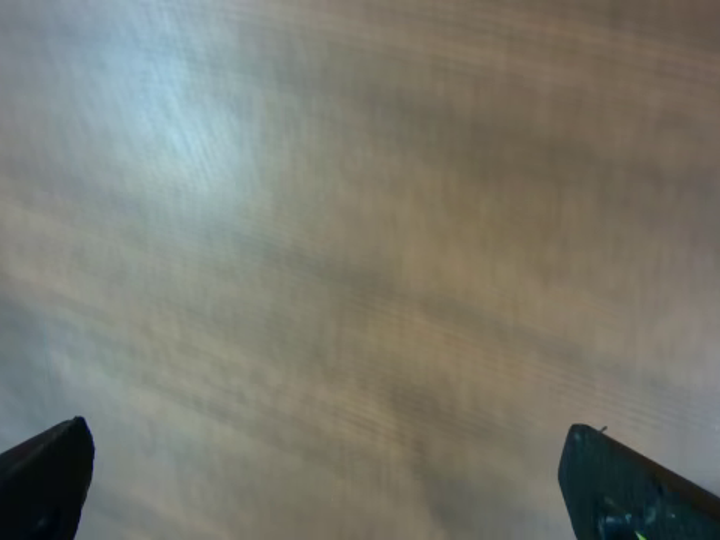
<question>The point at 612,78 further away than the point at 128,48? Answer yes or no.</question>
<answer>no</answer>
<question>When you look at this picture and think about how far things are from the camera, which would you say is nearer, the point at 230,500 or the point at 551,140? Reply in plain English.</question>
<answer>The point at 551,140, by the look of it.</answer>
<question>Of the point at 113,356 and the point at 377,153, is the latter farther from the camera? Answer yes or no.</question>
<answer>no</answer>
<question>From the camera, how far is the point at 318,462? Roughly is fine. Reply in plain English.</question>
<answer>It's about 18 cm away.</answer>
